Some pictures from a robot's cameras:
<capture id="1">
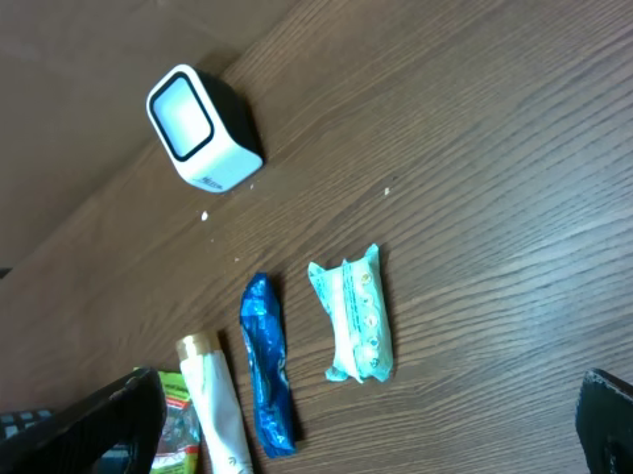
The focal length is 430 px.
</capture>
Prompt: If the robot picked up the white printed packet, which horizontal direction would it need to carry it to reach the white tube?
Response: Left.

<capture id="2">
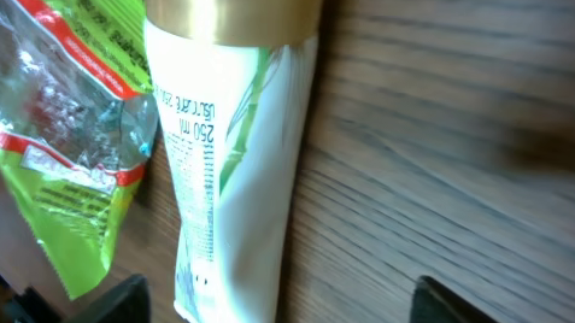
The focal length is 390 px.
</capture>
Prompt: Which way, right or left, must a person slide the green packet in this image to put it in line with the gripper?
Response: Right.

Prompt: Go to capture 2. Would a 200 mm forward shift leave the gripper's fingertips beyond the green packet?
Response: Yes.

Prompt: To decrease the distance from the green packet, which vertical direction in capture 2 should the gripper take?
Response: Up.

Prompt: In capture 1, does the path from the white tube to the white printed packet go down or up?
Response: Up.

